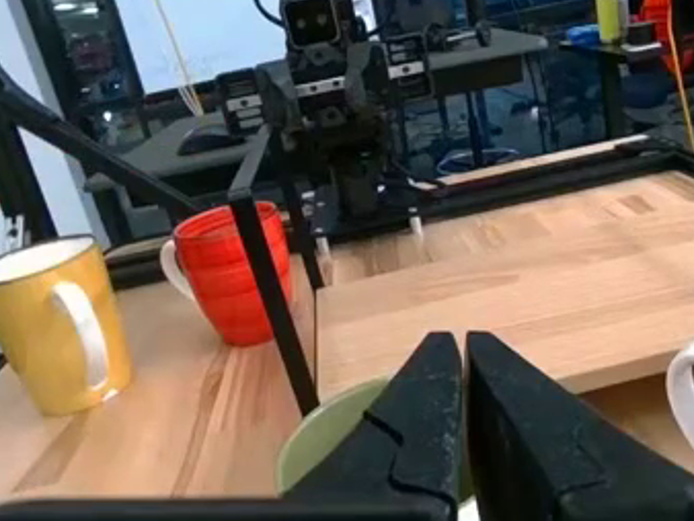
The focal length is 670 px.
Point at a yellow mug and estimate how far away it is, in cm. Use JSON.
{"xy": [44, 292], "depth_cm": 46.5}
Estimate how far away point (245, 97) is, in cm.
58.3
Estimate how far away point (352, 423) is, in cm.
29.4
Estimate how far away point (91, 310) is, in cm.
46.6
